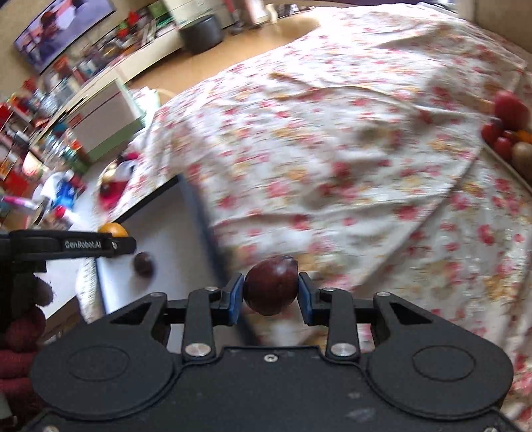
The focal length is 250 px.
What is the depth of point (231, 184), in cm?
34.1
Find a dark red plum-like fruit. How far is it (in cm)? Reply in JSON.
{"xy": [271, 289], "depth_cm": 12.0}
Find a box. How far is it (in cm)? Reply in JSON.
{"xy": [159, 219], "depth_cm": 36.5}
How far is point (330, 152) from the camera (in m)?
0.31
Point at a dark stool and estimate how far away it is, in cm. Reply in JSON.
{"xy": [201, 33], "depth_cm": 166.2}
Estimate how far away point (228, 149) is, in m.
0.38
